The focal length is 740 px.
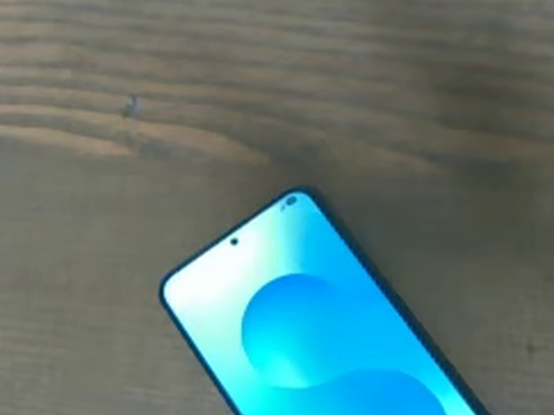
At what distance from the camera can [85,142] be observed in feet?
1.11

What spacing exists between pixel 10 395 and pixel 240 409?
9.5 cm

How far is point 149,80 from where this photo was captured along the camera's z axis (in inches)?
13.60

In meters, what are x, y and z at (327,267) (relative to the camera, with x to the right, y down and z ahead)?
(0.020, 0.024, 0.289)

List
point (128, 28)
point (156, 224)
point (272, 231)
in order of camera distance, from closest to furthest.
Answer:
point (272, 231), point (156, 224), point (128, 28)

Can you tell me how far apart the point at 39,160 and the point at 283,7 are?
128 millimetres

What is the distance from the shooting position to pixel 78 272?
31.8cm

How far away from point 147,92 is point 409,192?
12.6cm

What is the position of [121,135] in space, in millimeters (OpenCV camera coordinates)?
(-67, -31, 338)

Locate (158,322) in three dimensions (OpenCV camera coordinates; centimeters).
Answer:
(-4.7, 4.7, 30.5)

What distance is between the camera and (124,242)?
320mm

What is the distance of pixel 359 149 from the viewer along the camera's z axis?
0.32m

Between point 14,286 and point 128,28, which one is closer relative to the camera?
point 14,286

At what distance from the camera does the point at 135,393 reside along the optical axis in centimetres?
29.7

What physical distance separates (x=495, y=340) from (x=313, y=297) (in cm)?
7.3

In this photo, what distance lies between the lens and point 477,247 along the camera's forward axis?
0.29 meters

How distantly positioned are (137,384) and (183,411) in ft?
0.07

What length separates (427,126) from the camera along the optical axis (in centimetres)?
31.6

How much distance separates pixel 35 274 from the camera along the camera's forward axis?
1.054 ft

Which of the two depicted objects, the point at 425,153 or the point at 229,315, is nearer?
the point at 229,315

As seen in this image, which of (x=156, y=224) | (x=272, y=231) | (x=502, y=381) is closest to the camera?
(x=502, y=381)

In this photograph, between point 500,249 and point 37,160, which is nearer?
point 500,249
